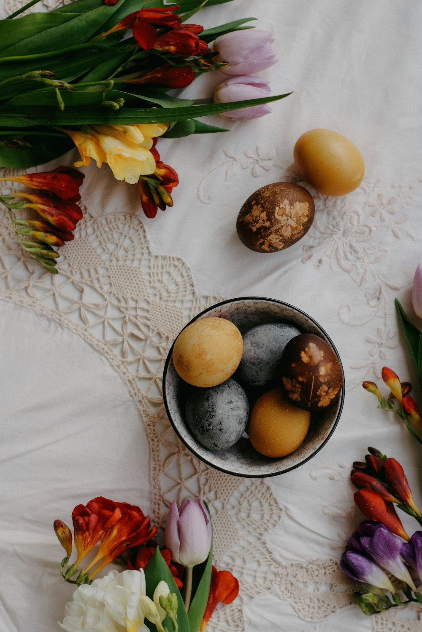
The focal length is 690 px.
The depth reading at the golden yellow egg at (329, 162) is 19.1 in.
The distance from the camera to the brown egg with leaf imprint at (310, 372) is 16.8 in.
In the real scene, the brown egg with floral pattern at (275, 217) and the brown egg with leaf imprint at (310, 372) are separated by 4.6 in, point to point.
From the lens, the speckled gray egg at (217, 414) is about 17.3 in away.
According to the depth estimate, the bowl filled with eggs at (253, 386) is 18.4 in from the camera.
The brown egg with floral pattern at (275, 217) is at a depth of 18.7 in.
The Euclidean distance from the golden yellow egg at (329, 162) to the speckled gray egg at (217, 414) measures 7.7 in.
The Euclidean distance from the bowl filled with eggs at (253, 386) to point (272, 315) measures 2.0 in.
